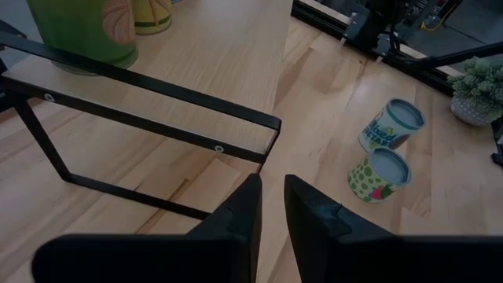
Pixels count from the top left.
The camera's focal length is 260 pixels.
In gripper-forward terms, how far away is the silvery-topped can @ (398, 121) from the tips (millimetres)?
278 millimetres
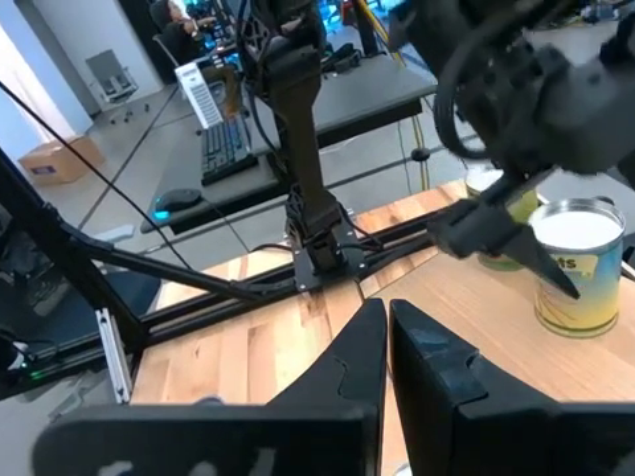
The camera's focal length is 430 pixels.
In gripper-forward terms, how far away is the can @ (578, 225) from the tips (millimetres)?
216 millimetres
